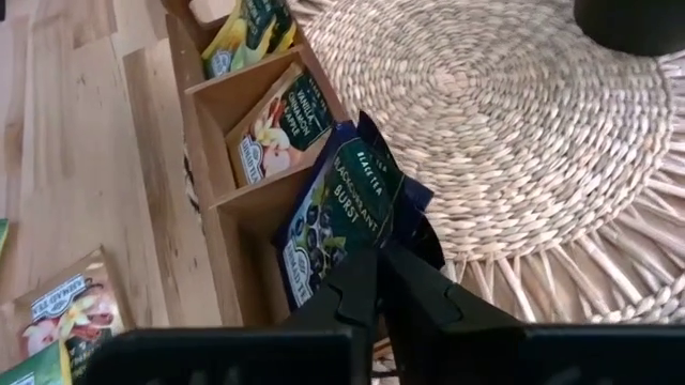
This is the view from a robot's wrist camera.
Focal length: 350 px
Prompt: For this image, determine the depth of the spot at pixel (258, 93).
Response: Approximately 20 cm

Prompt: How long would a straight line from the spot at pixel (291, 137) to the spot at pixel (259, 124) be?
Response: Approximately 3 cm

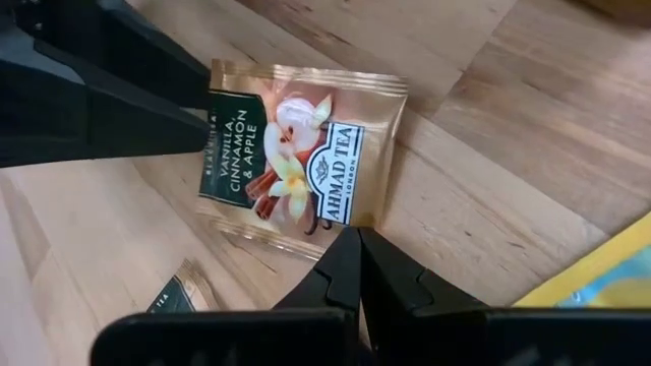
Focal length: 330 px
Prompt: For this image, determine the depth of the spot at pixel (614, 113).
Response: Approximately 8 cm

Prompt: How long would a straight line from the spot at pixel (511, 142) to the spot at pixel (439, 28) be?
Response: Approximately 4 cm

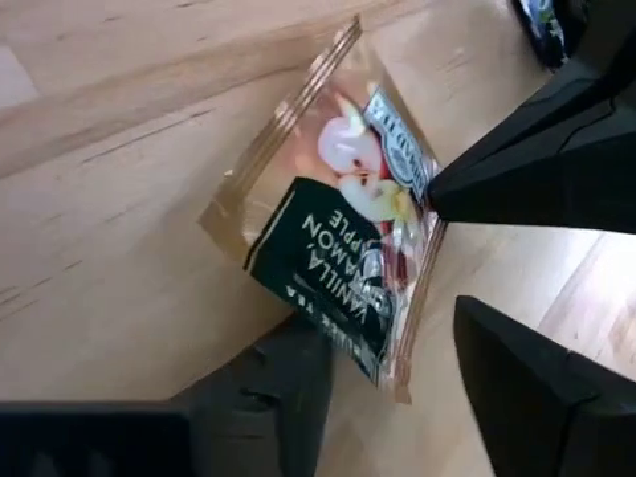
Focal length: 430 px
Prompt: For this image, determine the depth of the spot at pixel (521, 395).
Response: Approximately 7 cm

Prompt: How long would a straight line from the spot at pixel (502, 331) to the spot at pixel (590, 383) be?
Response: Approximately 2 cm

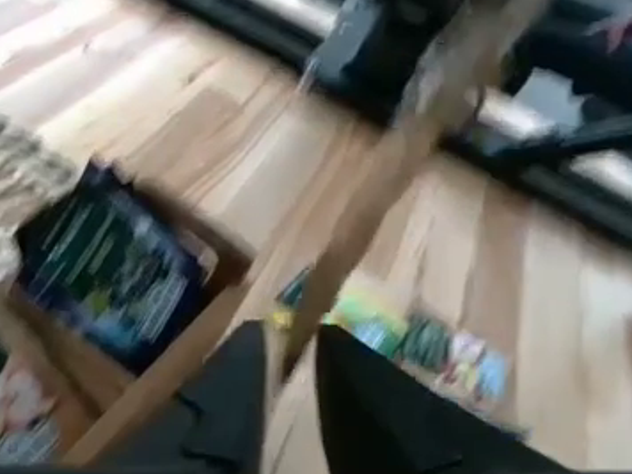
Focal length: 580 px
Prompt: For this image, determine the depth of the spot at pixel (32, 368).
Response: Approximately 21 cm

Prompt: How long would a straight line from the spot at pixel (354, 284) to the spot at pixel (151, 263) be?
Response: Approximately 16 cm

